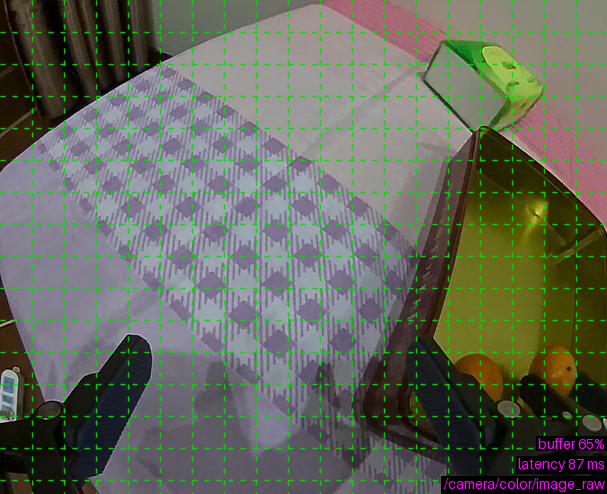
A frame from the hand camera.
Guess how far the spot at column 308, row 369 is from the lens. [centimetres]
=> 17.9 cm, roughly.
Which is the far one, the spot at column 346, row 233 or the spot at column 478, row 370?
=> Farther: the spot at column 346, row 233
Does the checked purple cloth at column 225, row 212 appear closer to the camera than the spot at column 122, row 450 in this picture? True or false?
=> False.
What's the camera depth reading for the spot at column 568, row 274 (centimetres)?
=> Its depth is about 25.7 cm.
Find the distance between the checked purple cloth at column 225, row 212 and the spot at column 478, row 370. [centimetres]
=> Roughly 18.0 cm.
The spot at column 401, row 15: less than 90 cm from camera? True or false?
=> True.
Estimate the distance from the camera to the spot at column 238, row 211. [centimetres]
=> I'd estimate 21.3 cm.
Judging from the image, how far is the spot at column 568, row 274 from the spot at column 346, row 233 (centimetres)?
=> Around 23.8 cm.
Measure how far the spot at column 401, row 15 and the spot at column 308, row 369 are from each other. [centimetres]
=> Around 51.0 cm.
